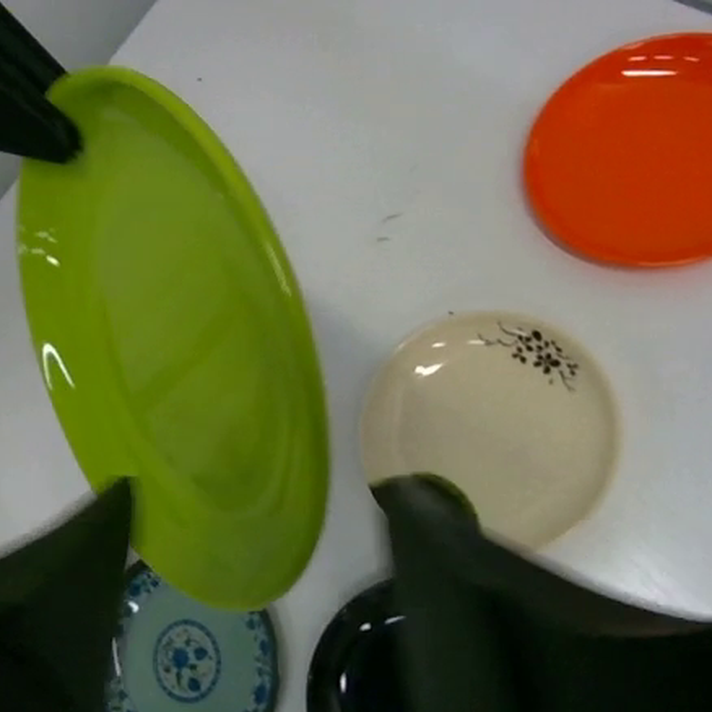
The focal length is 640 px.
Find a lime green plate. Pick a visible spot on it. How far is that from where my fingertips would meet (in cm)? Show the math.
Where the fingertips would meet: pixel (260, 491), depth ≈ 14.9 cm
Lime green plate: pixel (171, 329), depth ≈ 18.7 cm
Ahead = object depth − fingertip depth = 18.7 − 14.9 = 3.8 cm
Right of the fingertips ≈ -2.7 cm
Down from the fingertips ≈ -4.2 cm
Distance = √(ahead² + right² + down²) = √(3.8² + (-2.7)² + (-4.2)²) = 6.3 cm
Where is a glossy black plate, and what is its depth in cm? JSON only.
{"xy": [355, 686], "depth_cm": 38.6}
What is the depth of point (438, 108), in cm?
46.0
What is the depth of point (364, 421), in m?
0.420
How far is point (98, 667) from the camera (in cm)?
10.4
